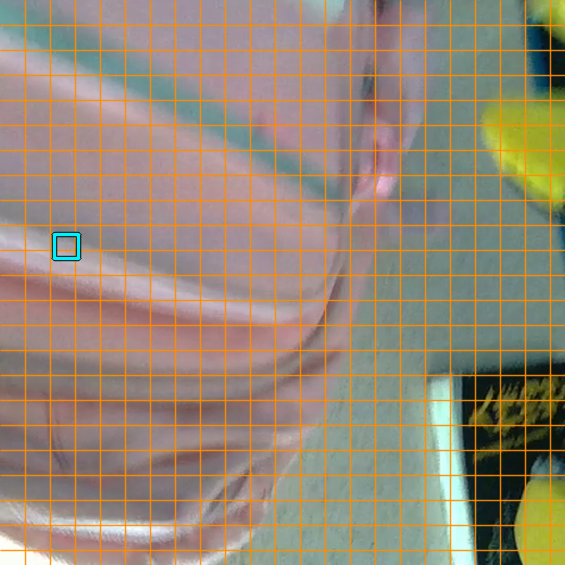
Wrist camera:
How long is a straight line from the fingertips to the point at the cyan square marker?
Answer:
91 millimeters
